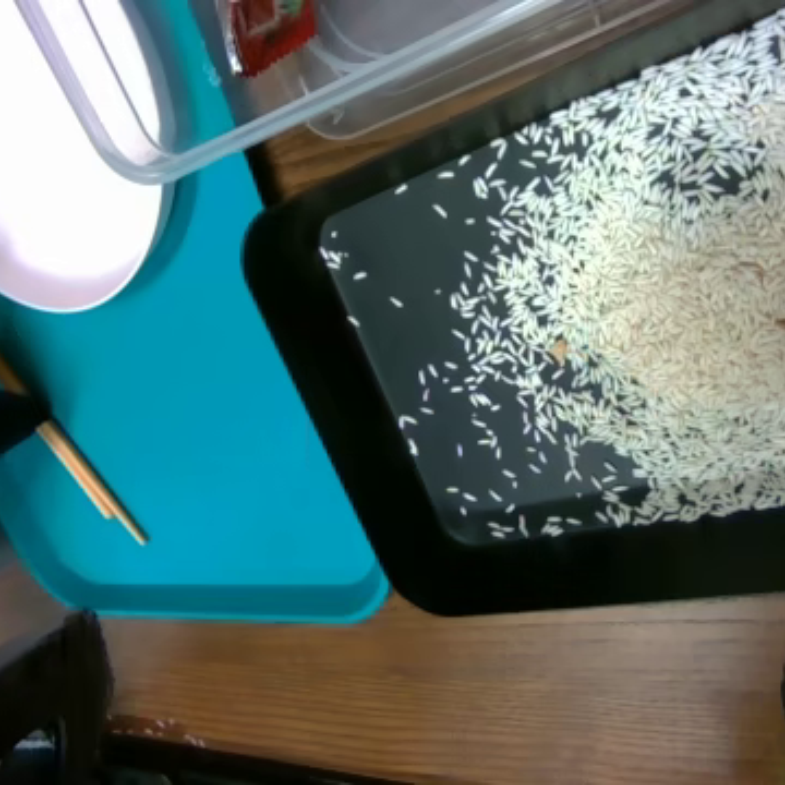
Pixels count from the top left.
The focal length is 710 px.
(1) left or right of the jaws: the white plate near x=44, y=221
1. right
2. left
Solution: 2
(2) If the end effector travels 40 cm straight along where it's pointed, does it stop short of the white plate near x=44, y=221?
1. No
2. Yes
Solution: 1
